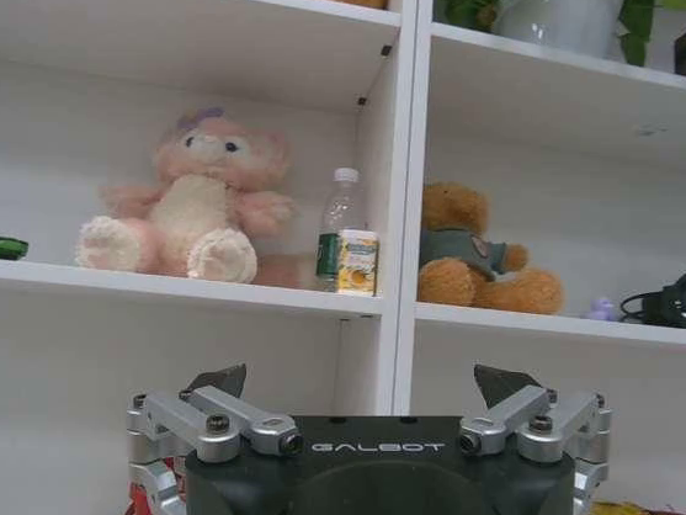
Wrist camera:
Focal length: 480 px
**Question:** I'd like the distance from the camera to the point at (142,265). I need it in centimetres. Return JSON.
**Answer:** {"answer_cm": 54.1}

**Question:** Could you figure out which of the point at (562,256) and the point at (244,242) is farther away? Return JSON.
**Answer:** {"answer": "point at (562,256)"}

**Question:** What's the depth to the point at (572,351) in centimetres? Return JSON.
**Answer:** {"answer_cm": 81.7}

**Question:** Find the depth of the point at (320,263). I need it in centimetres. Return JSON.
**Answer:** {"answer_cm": 62.3}

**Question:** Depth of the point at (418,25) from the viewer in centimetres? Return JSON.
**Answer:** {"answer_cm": 58.7}

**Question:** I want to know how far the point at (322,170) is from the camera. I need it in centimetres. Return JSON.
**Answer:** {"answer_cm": 78.3}

